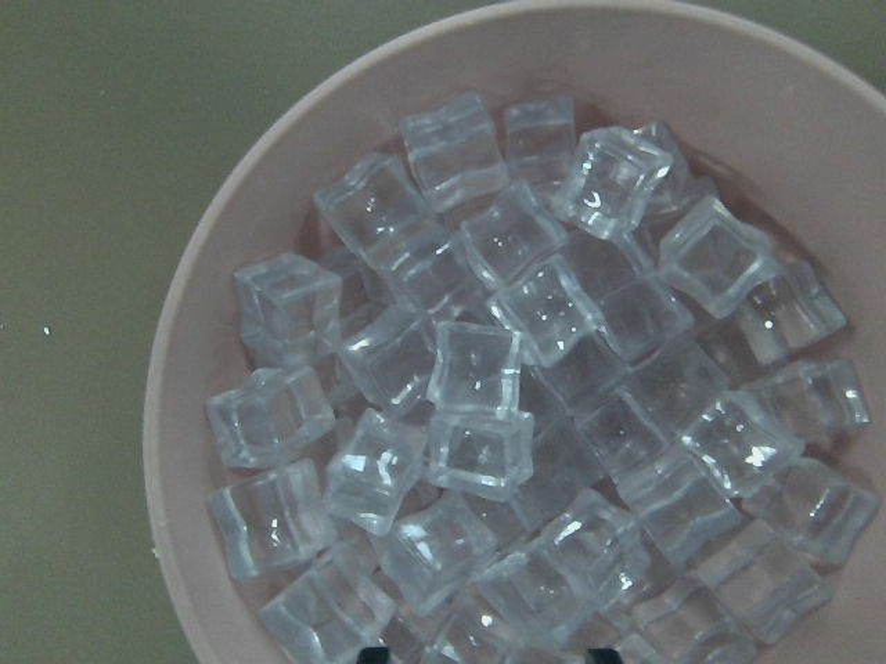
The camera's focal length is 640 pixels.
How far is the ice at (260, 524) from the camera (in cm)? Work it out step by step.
Physical size ~ 2.5 cm
Endpoints: (223, 537), (321, 505)
Size in the image = sqrt((321 - 223)**2 + (537 - 505)**2) = 103 px
Distance from the camera = focal length * physical size / size in the image = 640 * 2.5 / 103 = 15.5 cm
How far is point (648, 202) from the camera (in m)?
0.18
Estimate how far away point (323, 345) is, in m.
0.17
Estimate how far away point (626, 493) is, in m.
0.18
